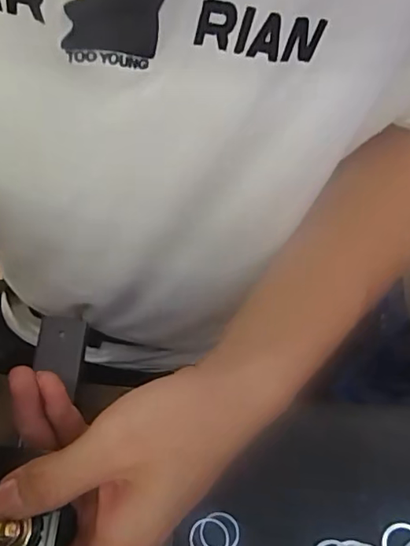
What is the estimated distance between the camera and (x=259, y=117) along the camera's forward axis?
10.47 inches

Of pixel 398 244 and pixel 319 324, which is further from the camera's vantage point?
pixel 398 244

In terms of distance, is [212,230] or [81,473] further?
[212,230]

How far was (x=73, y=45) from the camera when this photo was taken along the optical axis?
0.234 meters

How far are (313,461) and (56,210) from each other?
0.220 meters

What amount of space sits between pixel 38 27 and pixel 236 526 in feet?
0.910

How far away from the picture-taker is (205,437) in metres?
0.231

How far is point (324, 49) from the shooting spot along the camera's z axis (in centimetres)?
24.6

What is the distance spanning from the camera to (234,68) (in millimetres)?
247

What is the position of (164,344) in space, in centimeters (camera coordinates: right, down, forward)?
(-3.5, 6.3, 46.0)

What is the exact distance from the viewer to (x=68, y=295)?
375 mm

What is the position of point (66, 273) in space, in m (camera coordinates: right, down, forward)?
(-0.093, 0.001, 0.355)

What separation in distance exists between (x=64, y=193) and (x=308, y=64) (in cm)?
14.1

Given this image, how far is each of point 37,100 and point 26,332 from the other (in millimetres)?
322

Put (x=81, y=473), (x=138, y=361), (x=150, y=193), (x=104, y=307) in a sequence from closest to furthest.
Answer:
(x=81, y=473)
(x=150, y=193)
(x=104, y=307)
(x=138, y=361)

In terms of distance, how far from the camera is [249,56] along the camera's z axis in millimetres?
243

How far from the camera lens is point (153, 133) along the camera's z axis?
271 mm

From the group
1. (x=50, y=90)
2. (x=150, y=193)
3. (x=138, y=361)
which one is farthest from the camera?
(x=138, y=361)

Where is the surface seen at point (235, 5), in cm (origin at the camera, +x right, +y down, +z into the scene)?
(1.1, -10.5, 22.8)

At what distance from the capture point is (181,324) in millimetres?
405

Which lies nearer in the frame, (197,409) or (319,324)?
(197,409)

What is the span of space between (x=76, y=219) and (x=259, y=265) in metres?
0.115

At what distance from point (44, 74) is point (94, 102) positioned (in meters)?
0.025
